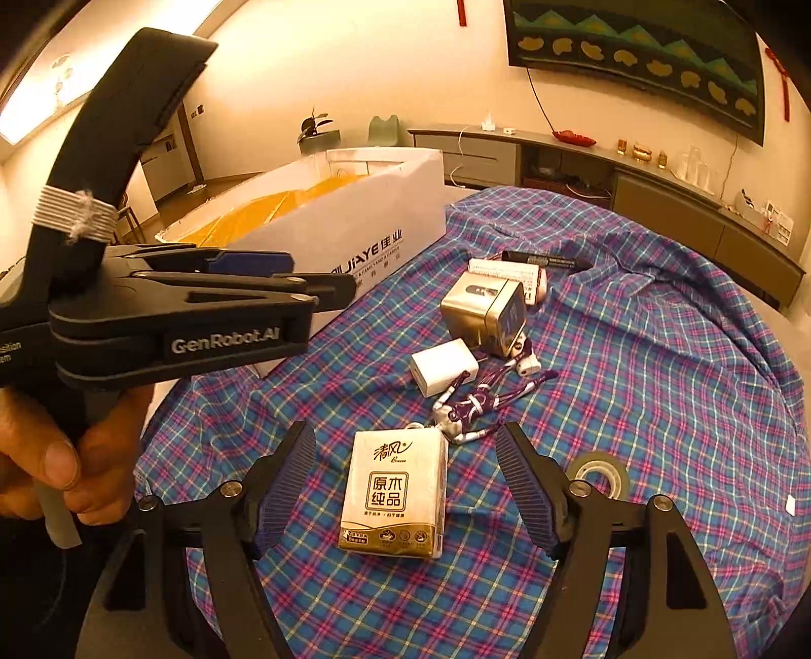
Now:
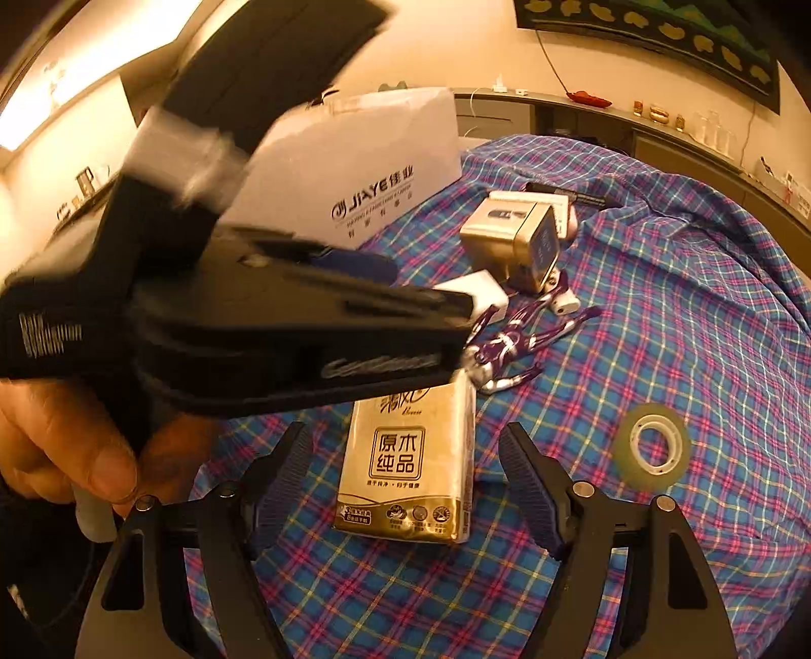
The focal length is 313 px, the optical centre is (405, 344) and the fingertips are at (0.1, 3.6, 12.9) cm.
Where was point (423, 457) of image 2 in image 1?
[407, 494]
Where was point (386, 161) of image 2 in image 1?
[379, 227]
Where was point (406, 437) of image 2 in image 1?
[394, 479]
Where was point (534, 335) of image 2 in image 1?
[498, 396]
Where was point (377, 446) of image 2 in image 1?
[372, 486]
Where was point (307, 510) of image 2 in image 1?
[313, 534]
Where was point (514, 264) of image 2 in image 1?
[485, 334]
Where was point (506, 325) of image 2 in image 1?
[475, 387]
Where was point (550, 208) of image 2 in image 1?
[519, 284]
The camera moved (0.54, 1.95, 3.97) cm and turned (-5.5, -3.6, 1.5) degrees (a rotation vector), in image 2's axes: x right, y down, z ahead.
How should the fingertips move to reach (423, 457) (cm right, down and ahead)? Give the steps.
Same point in image 1: (407, 494)
Lens distortion: small
Without the rotation = (407, 494) rotated by (5.5, 3.6, -1.5) degrees = (430, 459)
Disparity in x = 430 - 423 = 7 px, too small to triangulate
Depth ≈ 11.5 cm
Right of the camera ≈ 0.7 cm
Down from the camera ≈ 4.4 cm
Offset = (right, down, depth) - fingertips = (0.7, 4.4, 11.5) - (0.1, 3.6, 12.9) = (0.6, 0.8, -1.4) cm
Between the fingers? yes
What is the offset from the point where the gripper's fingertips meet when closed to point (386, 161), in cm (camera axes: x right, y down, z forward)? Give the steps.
Same point in image 1: (379, 227)
Lens distortion: too large to triangulate
Depth ≈ 24.3 cm
Right of the camera ≈ -1.6 cm
Down from the camera ≈ -16.2 cm
Offset = (right, down, depth) - fingertips = (-1.6, -16.2, 24.3) - (0.1, 3.6, 12.9) = (-1.7, -19.8, 11.4) cm
Between the fingers? no
